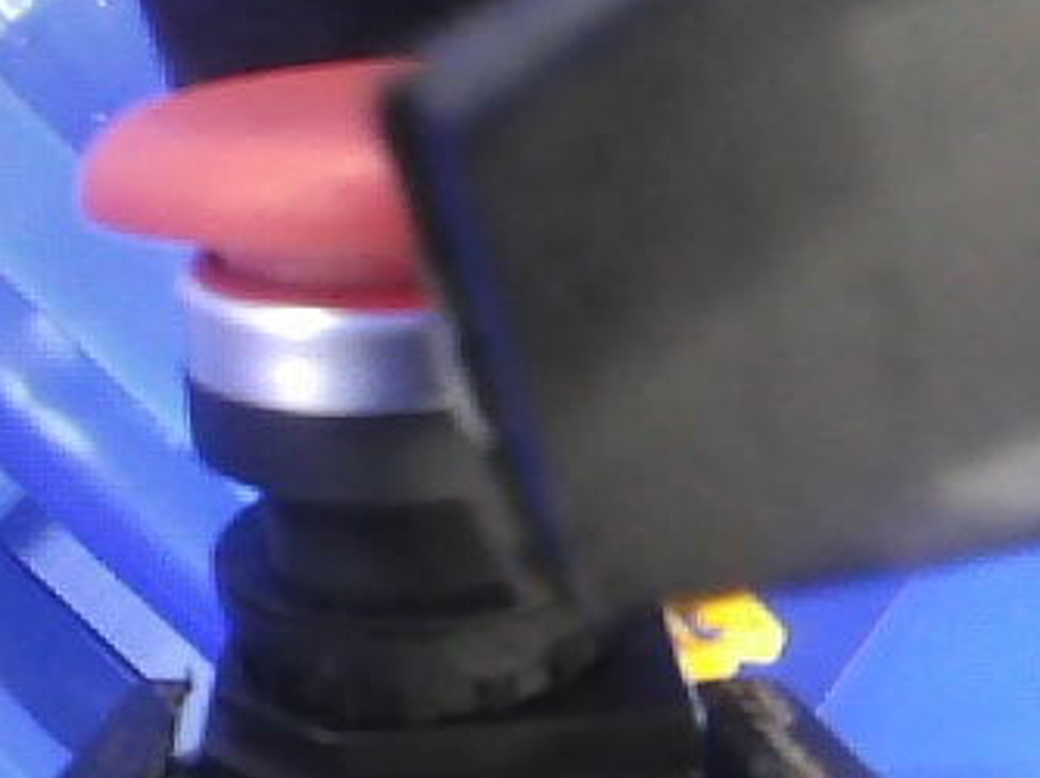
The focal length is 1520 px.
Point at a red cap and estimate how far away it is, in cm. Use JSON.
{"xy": [263, 166], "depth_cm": 8.7}
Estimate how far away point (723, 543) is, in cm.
7.4
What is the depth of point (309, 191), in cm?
8.6
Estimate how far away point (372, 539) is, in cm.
9.8
